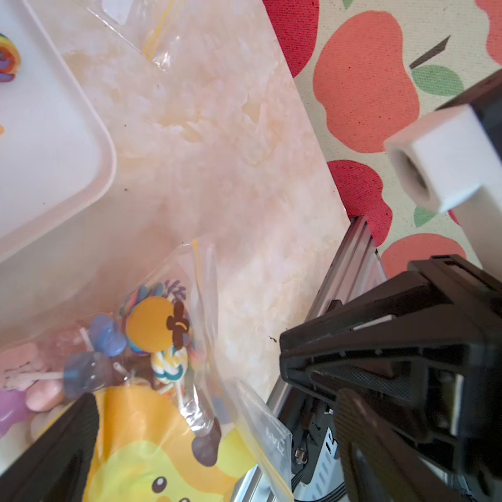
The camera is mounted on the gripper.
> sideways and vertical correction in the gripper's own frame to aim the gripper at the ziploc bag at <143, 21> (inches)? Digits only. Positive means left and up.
[2.3, 5.5]
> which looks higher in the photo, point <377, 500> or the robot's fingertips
the robot's fingertips
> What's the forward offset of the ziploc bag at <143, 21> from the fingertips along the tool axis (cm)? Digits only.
23.1
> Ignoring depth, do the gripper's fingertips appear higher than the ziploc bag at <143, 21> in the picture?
no
